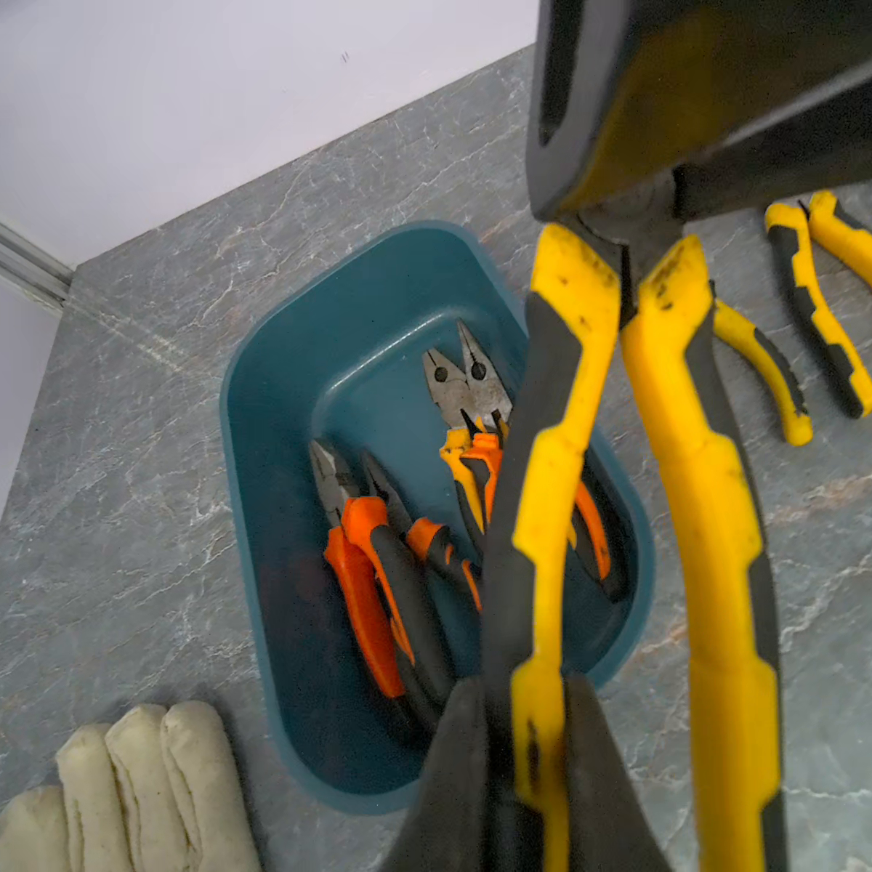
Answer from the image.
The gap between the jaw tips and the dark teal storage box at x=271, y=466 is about 8.7in.
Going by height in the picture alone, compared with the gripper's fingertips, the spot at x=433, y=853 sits lower.
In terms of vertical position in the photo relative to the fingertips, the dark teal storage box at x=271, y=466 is further up.
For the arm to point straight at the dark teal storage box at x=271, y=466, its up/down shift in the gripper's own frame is 2.0in down.
